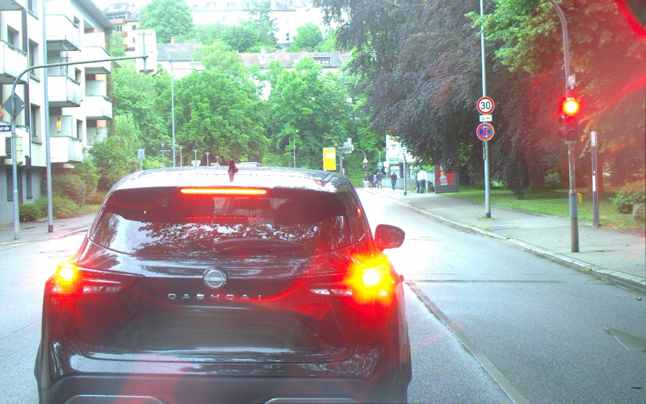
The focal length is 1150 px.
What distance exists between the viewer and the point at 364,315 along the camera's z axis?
5.15 m

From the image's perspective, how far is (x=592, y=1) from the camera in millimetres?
32394

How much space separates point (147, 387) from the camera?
5.06 m

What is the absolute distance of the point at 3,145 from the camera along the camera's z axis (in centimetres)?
3927

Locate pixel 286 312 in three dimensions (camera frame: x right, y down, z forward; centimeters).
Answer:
(-16, 51, 515)

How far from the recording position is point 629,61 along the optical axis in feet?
113

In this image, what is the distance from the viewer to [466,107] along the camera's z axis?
175 feet

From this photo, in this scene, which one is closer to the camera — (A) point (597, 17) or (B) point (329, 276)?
(B) point (329, 276)

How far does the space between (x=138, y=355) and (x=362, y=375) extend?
100cm

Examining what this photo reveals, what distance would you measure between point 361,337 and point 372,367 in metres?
0.15

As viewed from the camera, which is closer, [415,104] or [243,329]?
[243,329]

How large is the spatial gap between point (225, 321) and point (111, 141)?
60.8 metres

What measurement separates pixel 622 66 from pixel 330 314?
32340 mm

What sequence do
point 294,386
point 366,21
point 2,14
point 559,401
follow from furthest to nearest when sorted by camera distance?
point 366,21 > point 2,14 > point 559,401 > point 294,386

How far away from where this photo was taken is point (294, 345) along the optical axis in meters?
5.12

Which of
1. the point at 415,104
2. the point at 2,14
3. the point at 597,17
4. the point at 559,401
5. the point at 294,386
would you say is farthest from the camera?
the point at 415,104

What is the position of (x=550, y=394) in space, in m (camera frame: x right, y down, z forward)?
(1.69, 1.44, 8.49)

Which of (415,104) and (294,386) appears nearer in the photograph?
(294,386)

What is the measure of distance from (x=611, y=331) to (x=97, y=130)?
58.2m

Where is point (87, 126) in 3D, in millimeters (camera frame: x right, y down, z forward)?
(-12456, -3793, 61463)

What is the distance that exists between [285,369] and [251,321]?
10.3 inches

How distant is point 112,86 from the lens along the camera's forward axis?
67.8 metres

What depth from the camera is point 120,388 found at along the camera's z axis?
5055 mm
